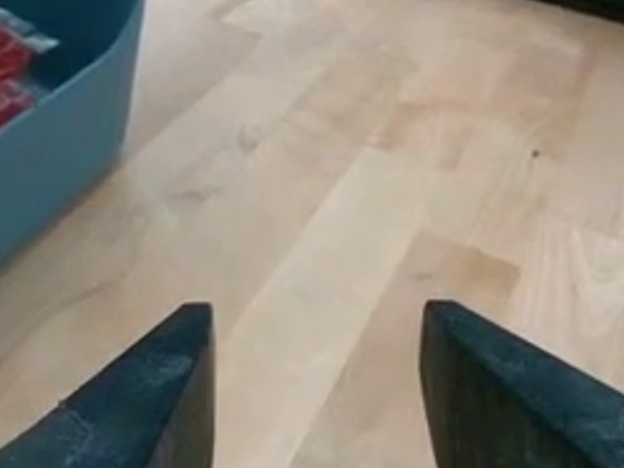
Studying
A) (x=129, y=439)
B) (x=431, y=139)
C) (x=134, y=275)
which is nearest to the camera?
(x=129, y=439)

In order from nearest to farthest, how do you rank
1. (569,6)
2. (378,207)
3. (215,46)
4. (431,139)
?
(378,207) → (431,139) → (215,46) → (569,6)

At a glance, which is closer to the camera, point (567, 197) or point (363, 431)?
point (363, 431)

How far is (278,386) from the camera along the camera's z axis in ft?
1.02

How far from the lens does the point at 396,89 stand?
18.96 inches

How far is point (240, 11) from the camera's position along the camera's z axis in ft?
1.75

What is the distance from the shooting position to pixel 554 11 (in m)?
0.58

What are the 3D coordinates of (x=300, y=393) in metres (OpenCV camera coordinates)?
(-0.005, 0.060, 0.310)

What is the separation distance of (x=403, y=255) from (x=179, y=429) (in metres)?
0.30

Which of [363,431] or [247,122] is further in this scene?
[247,122]

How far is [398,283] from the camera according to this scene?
14.22 inches

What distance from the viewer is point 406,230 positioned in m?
0.39

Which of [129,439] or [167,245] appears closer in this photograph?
[129,439]

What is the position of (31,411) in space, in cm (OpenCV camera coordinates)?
(-10.2, 6.4, 29.0)

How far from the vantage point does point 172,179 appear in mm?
396

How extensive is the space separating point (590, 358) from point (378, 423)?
97mm

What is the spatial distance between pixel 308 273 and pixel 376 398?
0.07m

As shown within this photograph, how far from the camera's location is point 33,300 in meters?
0.33

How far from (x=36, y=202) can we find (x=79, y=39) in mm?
104

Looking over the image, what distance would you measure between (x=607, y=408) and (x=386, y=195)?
332 millimetres

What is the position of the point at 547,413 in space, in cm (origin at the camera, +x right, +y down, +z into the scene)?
(2.1, 1.6, 7.4)

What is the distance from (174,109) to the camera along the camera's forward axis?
44.2 centimetres

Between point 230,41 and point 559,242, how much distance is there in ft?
0.77
